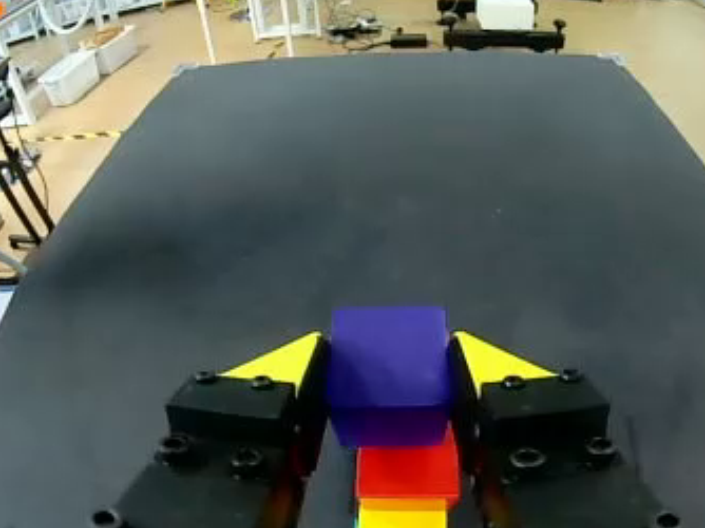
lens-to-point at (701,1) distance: 2708 millimetres
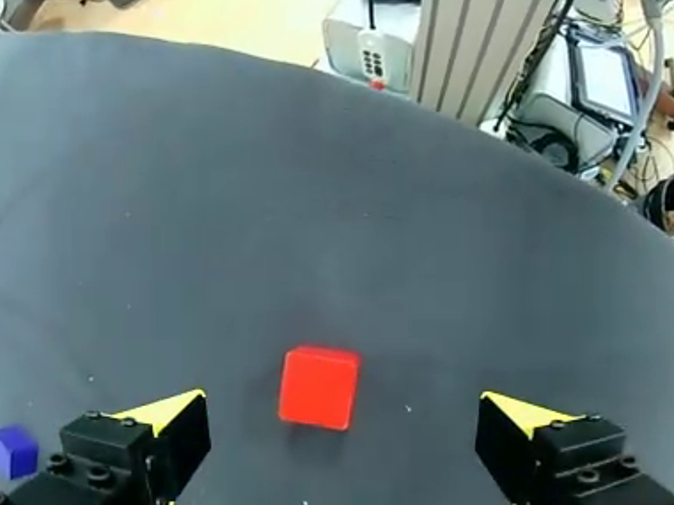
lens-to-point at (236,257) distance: 193 millimetres
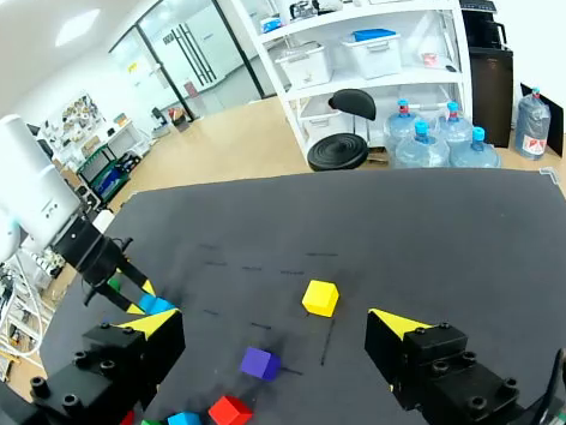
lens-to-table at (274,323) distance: 295 millimetres
